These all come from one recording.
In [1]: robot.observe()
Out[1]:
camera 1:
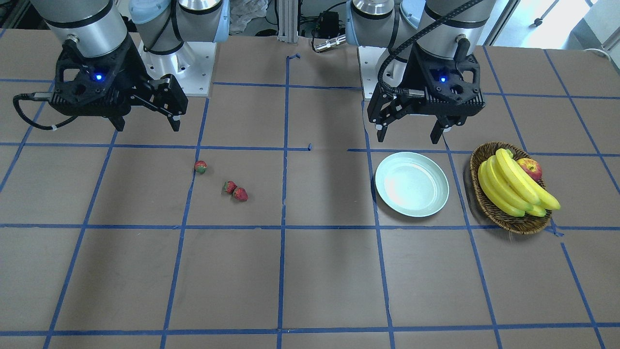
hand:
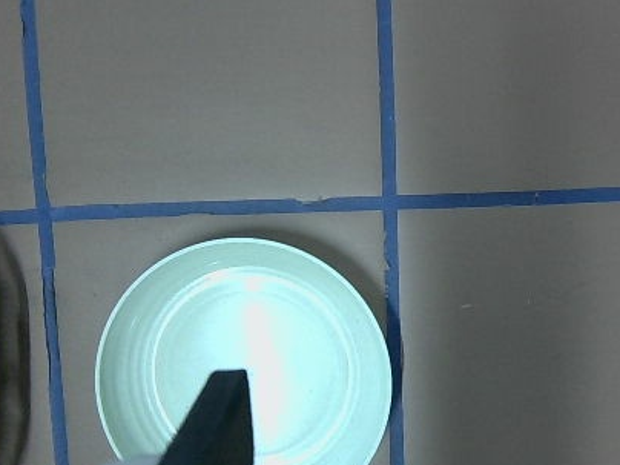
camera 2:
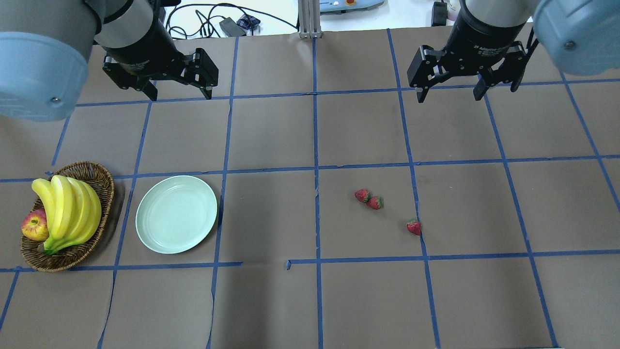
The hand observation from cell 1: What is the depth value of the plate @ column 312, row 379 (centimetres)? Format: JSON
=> {"value_cm": 49.1}
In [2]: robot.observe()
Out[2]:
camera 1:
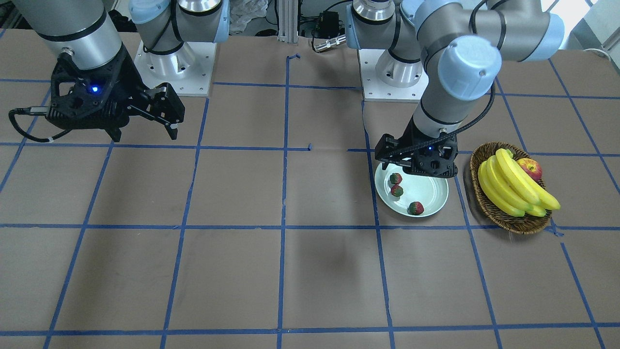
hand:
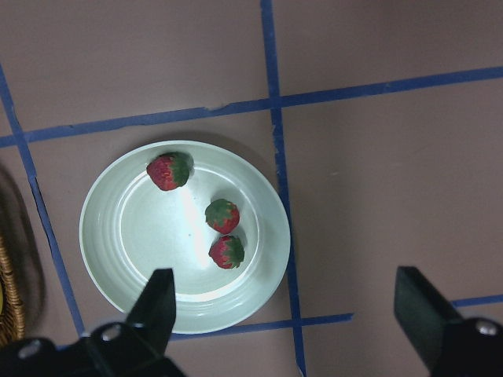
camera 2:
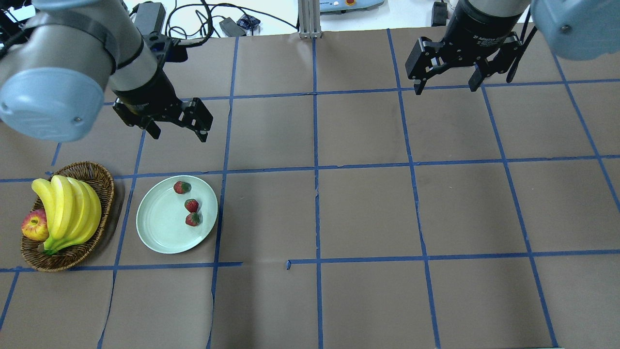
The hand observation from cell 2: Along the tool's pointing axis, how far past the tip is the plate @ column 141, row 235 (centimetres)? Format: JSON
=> {"value_cm": 19.3}
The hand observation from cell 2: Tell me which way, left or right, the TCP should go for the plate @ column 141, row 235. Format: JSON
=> {"value": "left"}
